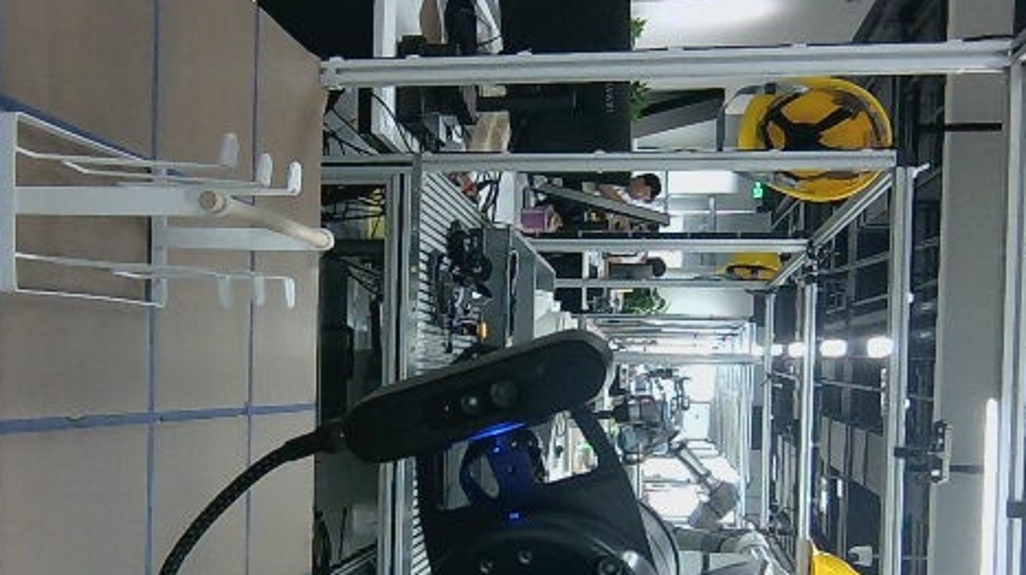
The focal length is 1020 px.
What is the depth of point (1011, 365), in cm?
135.2
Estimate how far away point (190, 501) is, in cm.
106.1
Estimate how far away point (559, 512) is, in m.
0.309
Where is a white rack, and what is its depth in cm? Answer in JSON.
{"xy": [207, 205], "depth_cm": 72.3}
